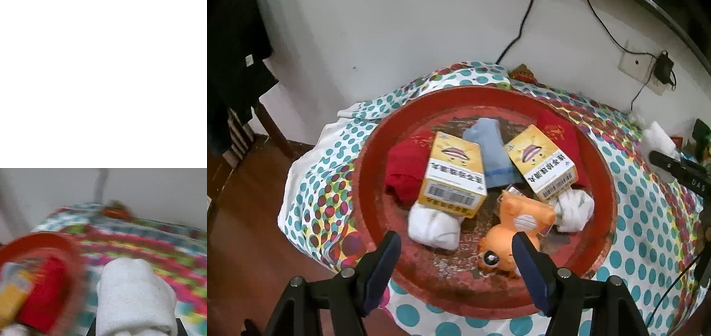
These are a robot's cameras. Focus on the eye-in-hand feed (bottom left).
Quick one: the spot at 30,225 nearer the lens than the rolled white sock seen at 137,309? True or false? False
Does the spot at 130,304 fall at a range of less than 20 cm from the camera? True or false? True
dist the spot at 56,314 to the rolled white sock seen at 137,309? 0.159 m
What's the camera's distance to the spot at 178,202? 0.305 m
